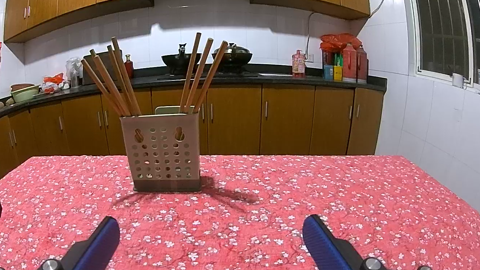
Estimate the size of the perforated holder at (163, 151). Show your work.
Actual span ~ 13.0 cm
Edge pixels: (126, 153), (199, 151)
Apparent span = sqrt((199 - 126)**2 + (153 - 151)**2) = 73 px
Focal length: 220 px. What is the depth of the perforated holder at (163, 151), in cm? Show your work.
Depth = focal length * actual span / apparent span = 220 * 13.0 / 73 = 39.2 cm
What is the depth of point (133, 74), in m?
1.888
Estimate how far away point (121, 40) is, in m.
1.776
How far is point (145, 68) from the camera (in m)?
1.886
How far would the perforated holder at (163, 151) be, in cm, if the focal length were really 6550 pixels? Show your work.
Depth = focal length * actual span / apparent span = 6550 * 13.0 / 73 = 1166.4 cm
